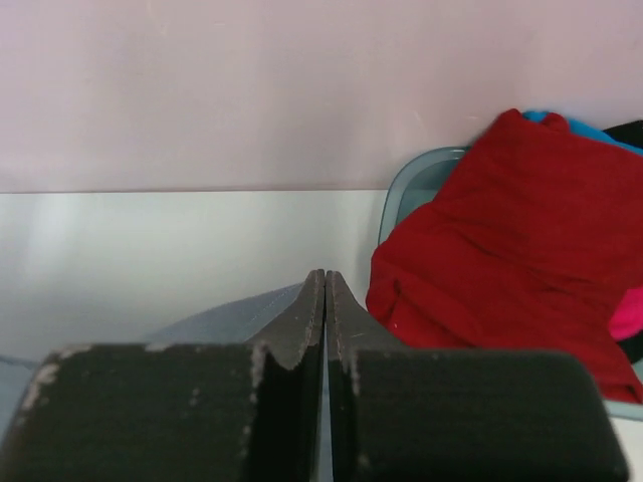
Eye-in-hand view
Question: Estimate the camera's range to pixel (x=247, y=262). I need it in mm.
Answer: 536

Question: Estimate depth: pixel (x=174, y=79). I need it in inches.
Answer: 13.3

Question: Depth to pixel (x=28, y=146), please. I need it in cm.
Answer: 44.5

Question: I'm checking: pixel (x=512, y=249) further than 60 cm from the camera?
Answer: no

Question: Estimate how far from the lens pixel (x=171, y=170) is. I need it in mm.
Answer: 481

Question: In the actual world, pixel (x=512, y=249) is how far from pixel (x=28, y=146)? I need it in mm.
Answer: 535

